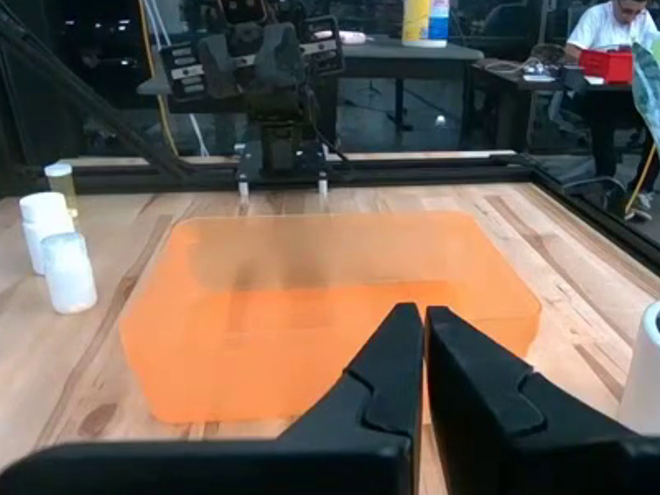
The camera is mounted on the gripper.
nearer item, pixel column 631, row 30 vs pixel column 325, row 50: pixel column 325, row 50
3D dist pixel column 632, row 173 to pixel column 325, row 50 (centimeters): 304.7
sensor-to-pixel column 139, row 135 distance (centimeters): 73.4
